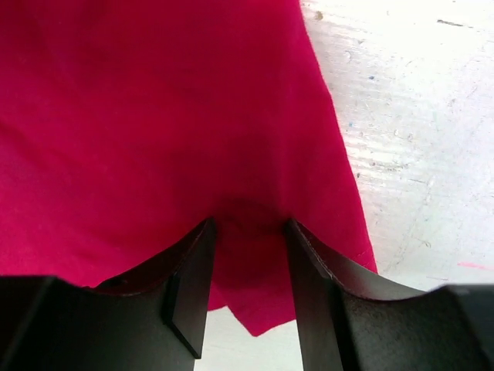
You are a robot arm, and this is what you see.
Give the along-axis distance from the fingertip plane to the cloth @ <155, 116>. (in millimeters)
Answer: 26 millimeters
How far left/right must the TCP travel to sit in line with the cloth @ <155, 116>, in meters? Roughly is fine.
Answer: Left by 0.04 meters
